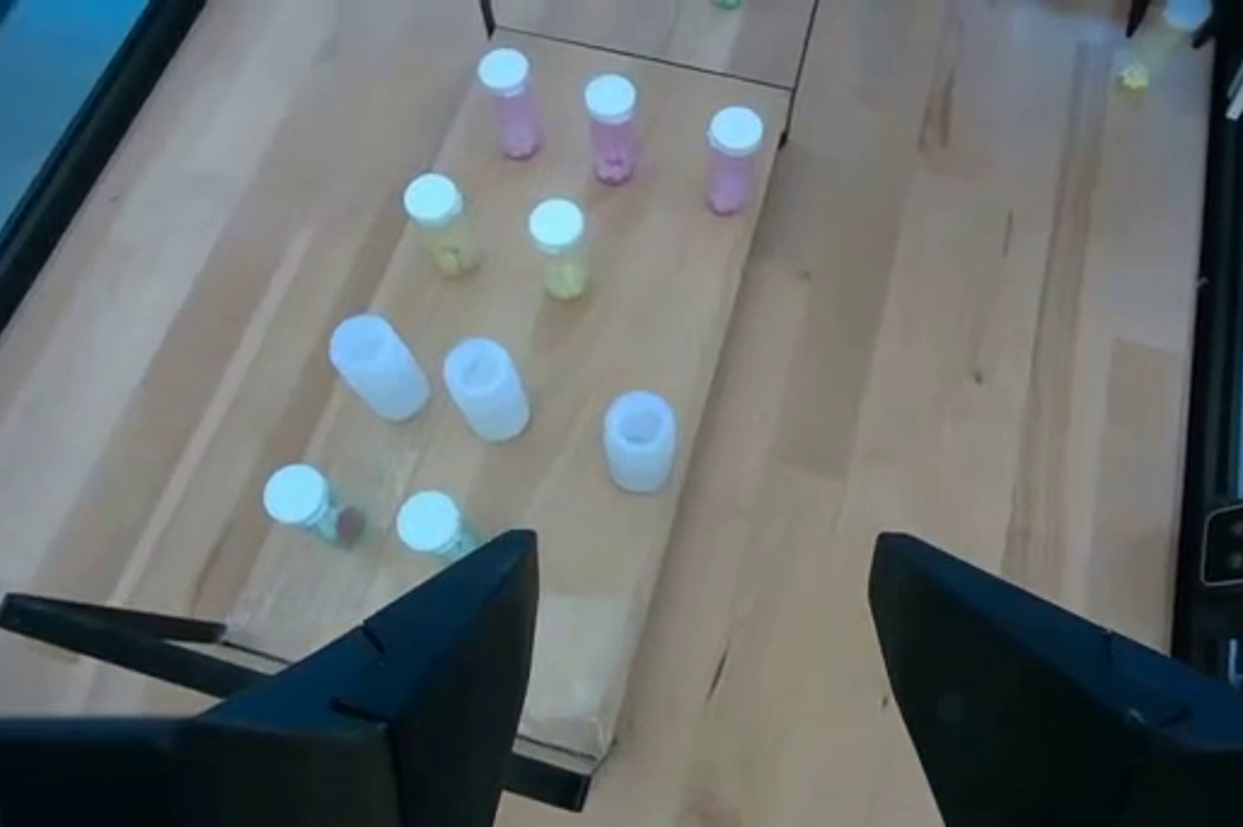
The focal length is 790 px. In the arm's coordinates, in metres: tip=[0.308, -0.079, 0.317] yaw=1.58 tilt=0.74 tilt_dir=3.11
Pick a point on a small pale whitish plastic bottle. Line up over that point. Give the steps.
Small pale whitish plastic bottle: at (301, 499)
Going straight down, the gripper lands at: (633, 716)
Offset right in the picture ≈ -0.148 m
Offset up in the picture ≈ 0.082 m
Picture right, in the arm's axes = (cos(yaw), sin(yaw)) = (cos(1.58), sin(1.58)) = (-0.009, 1.000)
Picture up, in the arm's axes = (-sin(yaw), cos(yaw)) = (-1.000, -0.009)
Move = offset right × picture right + offset up × picture up = -0.148 × (-0.009, 1.000) + 0.082 × (-1.000, -0.009) = (-0.081, -0.149) m
Goal = tip + move = (0.308, -0.079) + (-0.081, -0.149) = (0.227, -0.228) m
Distance to move = √((-0.081)² + (-0.149)²) = 0.170 m
Lined up to begin with (within 0.02 m)? 0.170 ≥ 0.02, so no
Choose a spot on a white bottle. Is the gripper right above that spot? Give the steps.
White bottle: at (376, 366)
Going straight down, the gripper lands at: (633, 716)
Offset right in the picture ≈ -0.125 m
Offset up in the picture ≈ 0.149 m
Picture right, in the arm's axes = (cos(yaw), sin(yaw)) = (cos(1.58), sin(1.58)) = (-0.009, 1.000)
Picture up, in the arm's axes = (-sin(yaw), cos(yaw)) = (-1.000, -0.009)
Move = offset right × picture right + offset up × picture up = -0.125 × (-0.009, 1.000) + 0.149 × (-1.000, -0.009) = (-0.148, -0.126) m
Goal = tip + move = (0.308, -0.079) + (-0.148, -0.126) = (0.160, -0.205) m
Distance to move = √((-0.148)² + (-0.126)²) = 0.194 m
Lined up (within 0.02 m)? 0.194 ≥ 0.02, so no
